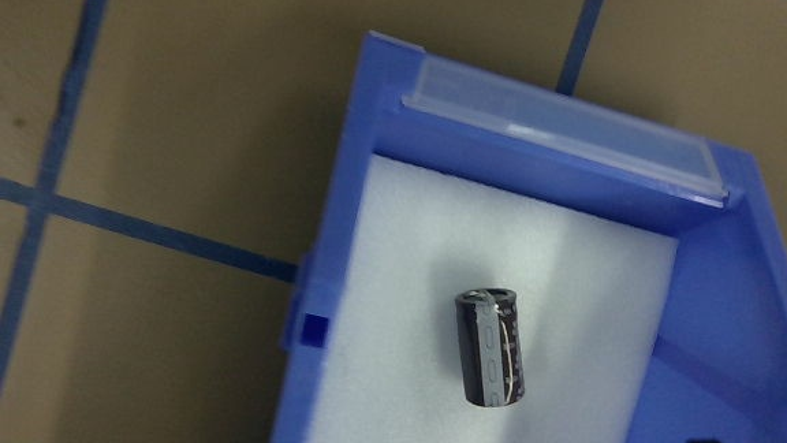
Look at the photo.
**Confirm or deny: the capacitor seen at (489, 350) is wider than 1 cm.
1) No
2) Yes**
2

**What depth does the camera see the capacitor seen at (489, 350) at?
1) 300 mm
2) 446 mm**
1

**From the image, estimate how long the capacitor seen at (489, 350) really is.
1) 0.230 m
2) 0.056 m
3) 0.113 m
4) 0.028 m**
2

